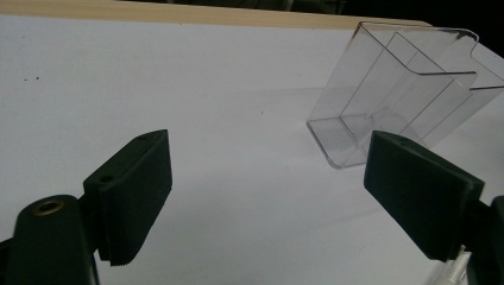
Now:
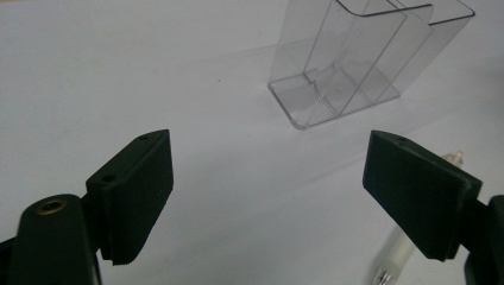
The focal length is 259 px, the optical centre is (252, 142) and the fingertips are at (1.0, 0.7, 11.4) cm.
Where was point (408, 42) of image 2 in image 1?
[449, 102]
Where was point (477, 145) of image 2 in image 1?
out of view
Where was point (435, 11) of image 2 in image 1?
[477, 78]
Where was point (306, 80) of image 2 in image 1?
[342, 123]
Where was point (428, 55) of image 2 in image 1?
[461, 117]
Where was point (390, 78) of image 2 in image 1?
[421, 135]
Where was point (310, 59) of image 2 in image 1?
[348, 106]
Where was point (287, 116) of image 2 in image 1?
[323, 155]
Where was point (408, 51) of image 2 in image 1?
[447, 110]
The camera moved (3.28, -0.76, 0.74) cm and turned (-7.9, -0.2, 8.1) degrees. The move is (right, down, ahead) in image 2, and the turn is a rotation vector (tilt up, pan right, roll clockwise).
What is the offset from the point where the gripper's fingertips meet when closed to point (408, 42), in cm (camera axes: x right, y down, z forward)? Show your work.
Match in image 1: (449, 102)
Lens distortion: small
Corrected for the turn = (449, 102) rotated by (7.9, 0.2, -8.1) degrees = (448, 35)
Disparity in x = 448 - 408 = 40 px
Pixels from centre = 448 - 252 = 196 px
Depth = (focal length · move right - pixels from centre · move ahead) / disparity = (259 · 3.28 - 196 · 0.74) / 40 = (849.52 - 145.04) / 40 = 704.48 / 40 = 17.6 cm
Right of the camera = (x - centre x) · depth / focal length = (408 - 252) · 17.6 / 259 = 10.6 cm
Down from the camera = (y - centre y) · depth / focal length = (42 - 142) · 17.6 / 259 = -6.8 cm
From the fingertips = (right, down, depth) - fingertips = (10.6, -6.8, 17.6) - (1.0, 0.7, 11.4) = (9.6, -7.5, 6.2) cm
If I closed now, would that point be between the fingertips? no
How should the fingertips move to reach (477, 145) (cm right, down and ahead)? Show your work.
Match in image 1: out of view, so can't triangulate
Estimated depth ≈ 23.7 cm
Right of the camera ≈ 20.9 cm
Down from the camera ≈ 0.3 cm
From the fingertips = (right, down, depth) - fingertips = (20.9, 0.3, 23.7) - (1.0, 0.7, 11.4) = (19.9, -0.4, 12.3) cm
If I closed now, would that point be between the fingertips? no
